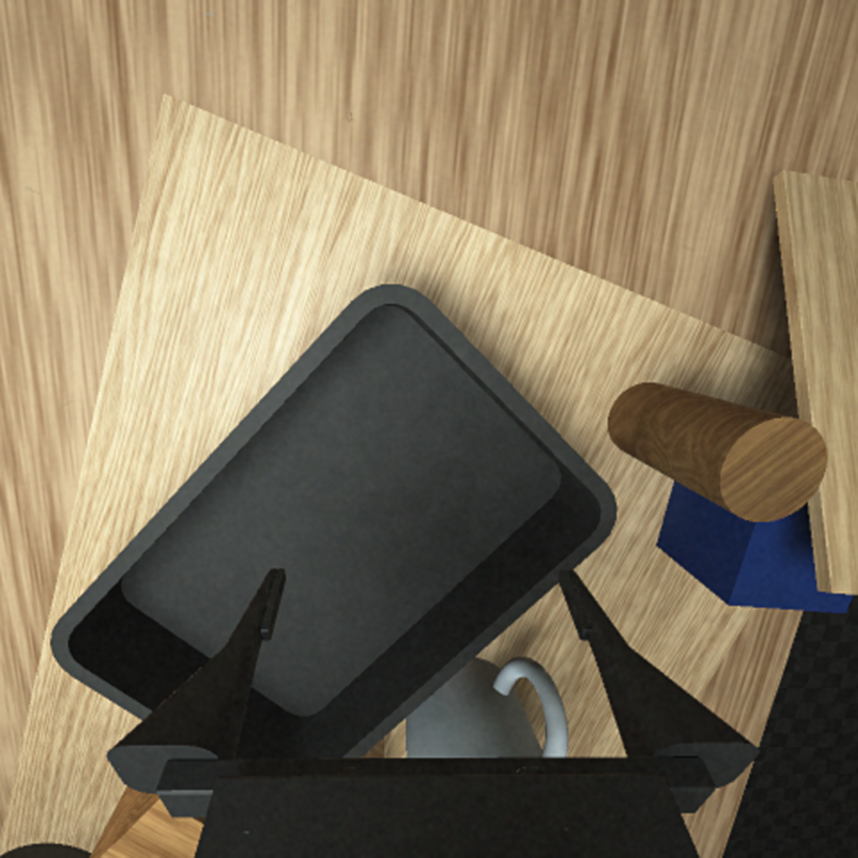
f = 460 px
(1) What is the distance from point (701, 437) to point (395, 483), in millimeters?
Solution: Approximately 142 millimeters.
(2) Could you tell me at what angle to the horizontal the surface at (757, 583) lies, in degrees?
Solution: Approximately 0 degrees.
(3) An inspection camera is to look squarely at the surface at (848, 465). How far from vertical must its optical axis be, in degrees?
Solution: Approximately 26 degrees.
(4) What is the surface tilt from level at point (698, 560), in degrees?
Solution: Approximately 90 degrees.
